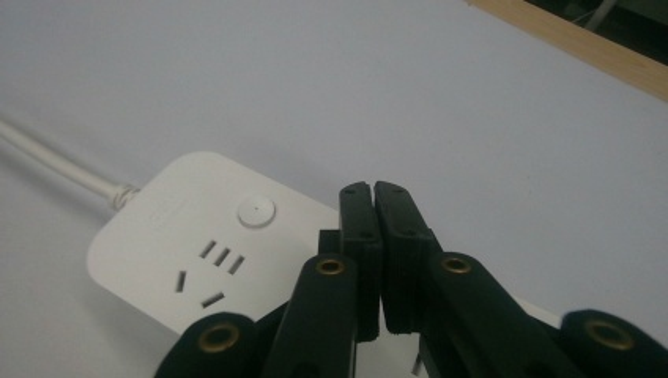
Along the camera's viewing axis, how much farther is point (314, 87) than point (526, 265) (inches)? 2.3 inches.
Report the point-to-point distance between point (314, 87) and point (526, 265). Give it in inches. 6.4 inches.
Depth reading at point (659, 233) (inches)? 7.4 inches.
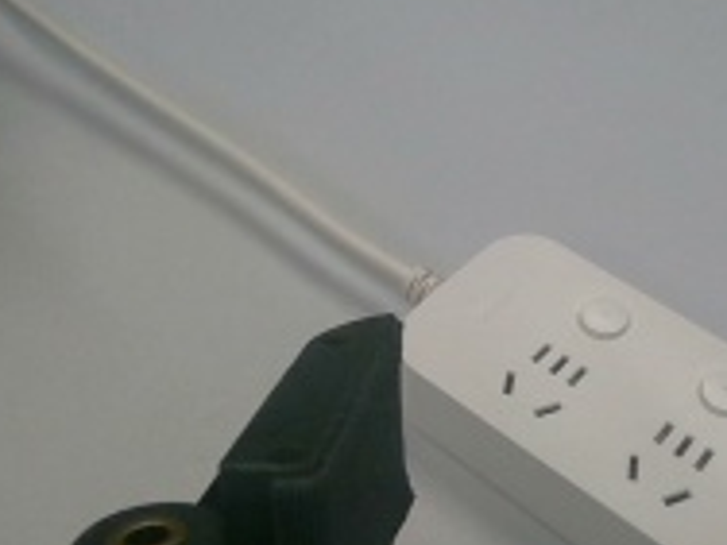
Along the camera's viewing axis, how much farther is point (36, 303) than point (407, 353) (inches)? 2.6 inches.
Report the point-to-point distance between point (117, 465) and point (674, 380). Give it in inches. 6.5 inches.
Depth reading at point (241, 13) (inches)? 16.6 inches.
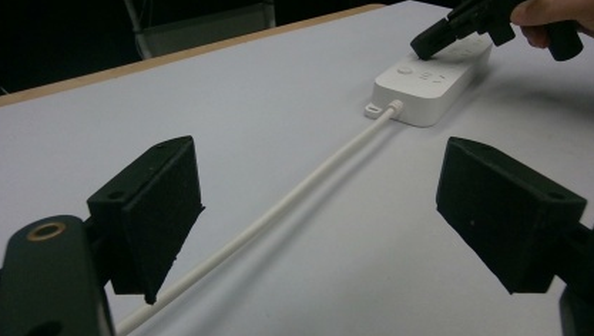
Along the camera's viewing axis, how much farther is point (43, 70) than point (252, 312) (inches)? 46.8 inches.
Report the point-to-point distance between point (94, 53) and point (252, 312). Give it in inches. 64.0 inches.
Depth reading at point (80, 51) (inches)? 53.8 inches.
